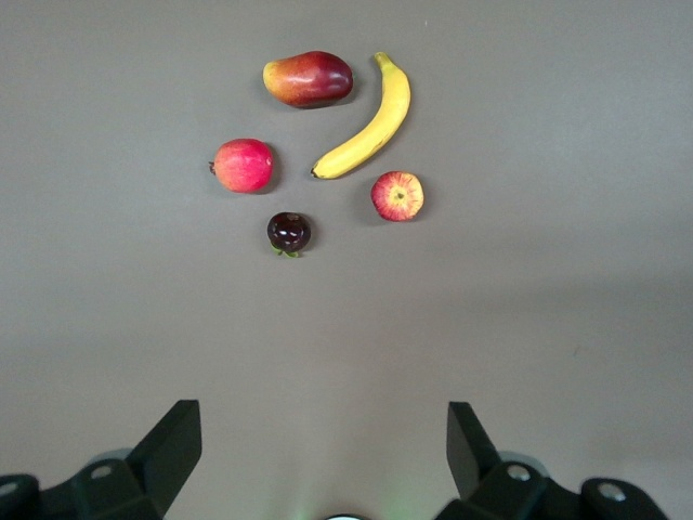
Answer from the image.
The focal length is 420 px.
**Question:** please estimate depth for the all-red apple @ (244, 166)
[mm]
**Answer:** ~556 mm

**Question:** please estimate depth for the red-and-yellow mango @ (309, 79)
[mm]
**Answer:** ~545 mm

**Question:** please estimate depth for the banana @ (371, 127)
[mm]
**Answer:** ~570 mm

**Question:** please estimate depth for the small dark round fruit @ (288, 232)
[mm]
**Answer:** ~582 mm

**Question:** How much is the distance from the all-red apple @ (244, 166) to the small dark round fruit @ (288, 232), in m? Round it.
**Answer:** ~0.11 m

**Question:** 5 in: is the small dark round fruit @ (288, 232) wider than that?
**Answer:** No

